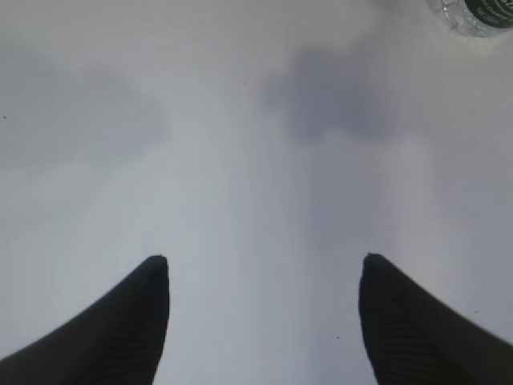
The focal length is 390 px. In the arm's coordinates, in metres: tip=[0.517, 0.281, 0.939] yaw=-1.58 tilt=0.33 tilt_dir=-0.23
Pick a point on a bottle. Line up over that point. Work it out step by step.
Bottle: at (474, 18)
Going straight down, the gripper lands at: (243, 212)
Error right in the image ≈ 0.150 m
Error up in the image ≈ 0.131 m
Image right, in the arm's axes = (cos(yaw), sin(yaw)) = (cos(-1.58), sin(-1.58)) = (-0.009, -1.000)
Image up, in the arm's axes = (-sin(yaw), cos(yaw)) = (1.000, -0.009)
Move = error right · image right + error up · image up = 0.150 · (-0.009, -1.000) + 0.131 · (1.000, -0.009) = (0.130, -0.151) m
Target = tip + move = (0.517, 0.281) + (0.130, -0.151) = (0.647, 0.130) m
Length of the move = √(0.130² + (-0.151)²) = 0.199 m
Lined up before the move (within 0.02 m)? 0.199 ≥ 0.02, so no
